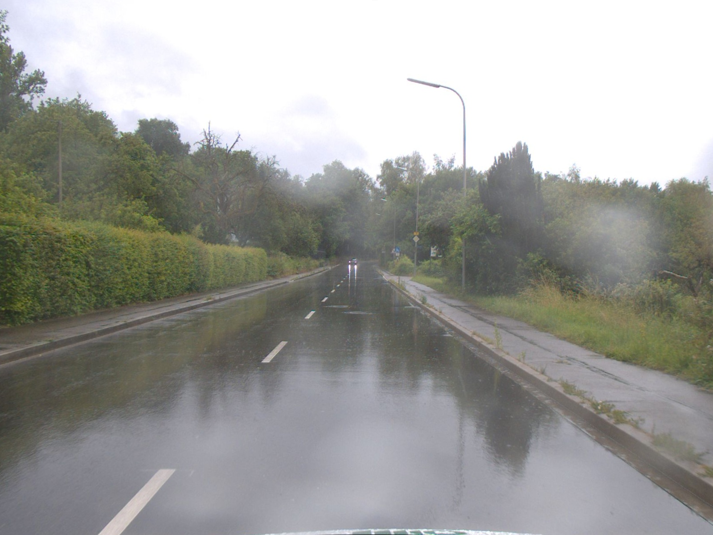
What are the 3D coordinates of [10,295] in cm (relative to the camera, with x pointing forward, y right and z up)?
(1460, -693, -53)

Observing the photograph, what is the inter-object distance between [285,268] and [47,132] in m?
25.0

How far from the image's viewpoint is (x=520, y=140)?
26514mm

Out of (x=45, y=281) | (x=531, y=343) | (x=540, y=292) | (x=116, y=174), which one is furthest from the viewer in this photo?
(x=116, y=174)

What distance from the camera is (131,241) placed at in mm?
22175

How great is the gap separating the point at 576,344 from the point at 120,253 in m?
13.5

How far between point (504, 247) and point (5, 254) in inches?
657

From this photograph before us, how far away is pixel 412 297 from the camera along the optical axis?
31.3m

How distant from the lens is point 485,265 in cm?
2864

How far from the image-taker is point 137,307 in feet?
69.4

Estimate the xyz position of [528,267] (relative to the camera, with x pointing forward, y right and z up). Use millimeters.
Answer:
(25412, 6120, -9)

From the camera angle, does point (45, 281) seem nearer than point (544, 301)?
Yes

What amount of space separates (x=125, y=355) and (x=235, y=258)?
18316 millimetres

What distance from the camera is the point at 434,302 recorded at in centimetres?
2646

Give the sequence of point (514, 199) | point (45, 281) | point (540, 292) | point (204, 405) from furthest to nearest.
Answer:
point (514, 199)
point (540, 292)
point (45, 281)
point (204, 405)

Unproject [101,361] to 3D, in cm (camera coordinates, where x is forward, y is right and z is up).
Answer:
(1939, -682, -239)

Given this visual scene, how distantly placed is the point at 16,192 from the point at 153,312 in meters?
4.38

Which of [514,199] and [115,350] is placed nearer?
[115,350]

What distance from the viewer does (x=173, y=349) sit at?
86.8 ft

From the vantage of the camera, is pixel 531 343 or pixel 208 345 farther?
pixel 208 345

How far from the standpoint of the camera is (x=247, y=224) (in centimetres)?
6656

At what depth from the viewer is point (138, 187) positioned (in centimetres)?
5967

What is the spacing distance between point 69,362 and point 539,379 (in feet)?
40.1
